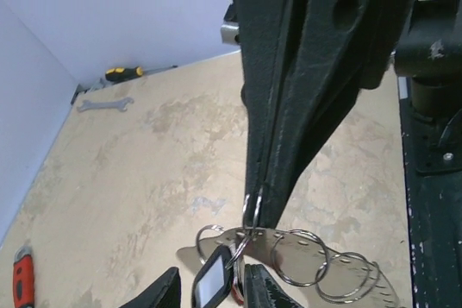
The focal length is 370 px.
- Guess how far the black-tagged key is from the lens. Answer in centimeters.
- 14.4 centimeters.
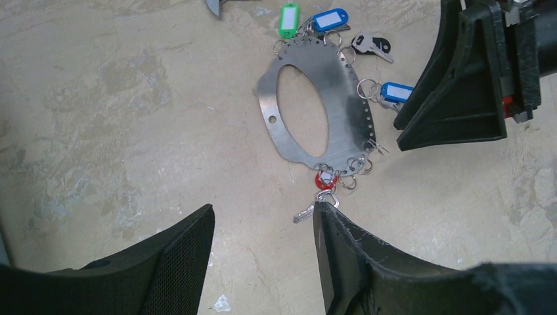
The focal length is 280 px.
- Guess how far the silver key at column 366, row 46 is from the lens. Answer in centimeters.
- 33.6 centimeters.
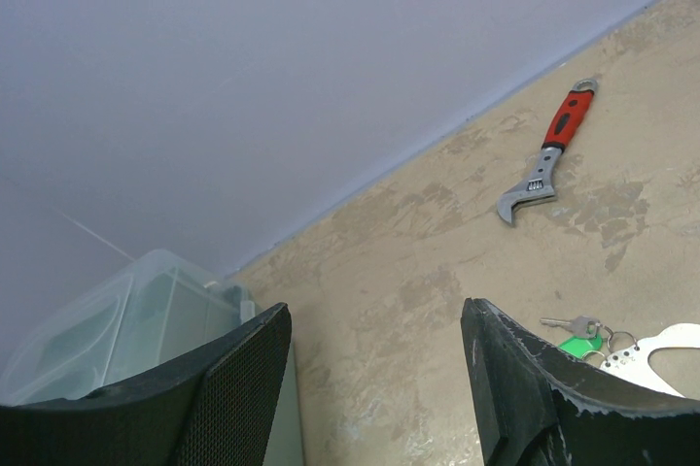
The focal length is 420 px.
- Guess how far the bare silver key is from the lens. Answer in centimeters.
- 38.6 centimeters.
